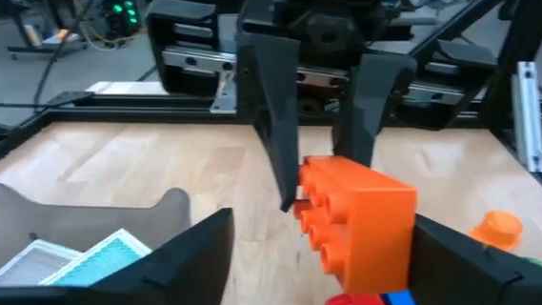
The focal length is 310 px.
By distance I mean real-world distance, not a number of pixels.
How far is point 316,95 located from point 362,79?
1.51 inches

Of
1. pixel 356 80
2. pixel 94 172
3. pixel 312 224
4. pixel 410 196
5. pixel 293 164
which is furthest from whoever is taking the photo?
pixel 94 172

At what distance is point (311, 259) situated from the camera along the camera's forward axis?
28.5 centimetres

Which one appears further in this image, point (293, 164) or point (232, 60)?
point (232, 60)

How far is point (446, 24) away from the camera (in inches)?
16.21

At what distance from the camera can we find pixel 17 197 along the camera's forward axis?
275mm

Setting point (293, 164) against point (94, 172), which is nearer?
point (293, 164)

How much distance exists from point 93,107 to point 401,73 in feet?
1.757

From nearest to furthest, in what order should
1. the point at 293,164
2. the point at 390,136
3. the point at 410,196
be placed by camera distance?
the point at 410,196 → the point at 293,164 → the point at 390,136

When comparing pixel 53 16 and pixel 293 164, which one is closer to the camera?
pixel 293 164

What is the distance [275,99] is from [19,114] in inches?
122.78

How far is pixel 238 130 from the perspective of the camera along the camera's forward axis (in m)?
0.492

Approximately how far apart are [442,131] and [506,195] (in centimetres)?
15.3

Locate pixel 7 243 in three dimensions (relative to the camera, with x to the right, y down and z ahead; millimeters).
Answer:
(-237, 82, 280)

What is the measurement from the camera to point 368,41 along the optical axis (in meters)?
0.171

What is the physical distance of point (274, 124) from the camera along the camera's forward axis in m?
0.141

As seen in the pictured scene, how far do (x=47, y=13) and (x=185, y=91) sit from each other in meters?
5.084

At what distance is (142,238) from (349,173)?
0.735ft

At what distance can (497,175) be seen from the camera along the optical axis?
0.379m

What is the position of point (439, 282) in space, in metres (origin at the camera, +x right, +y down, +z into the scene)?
(0.043, 0.033, 0.075)

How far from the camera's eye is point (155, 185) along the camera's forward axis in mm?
387

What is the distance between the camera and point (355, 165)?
0.379 feet

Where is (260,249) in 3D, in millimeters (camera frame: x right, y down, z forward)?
(-10, 94, 298)
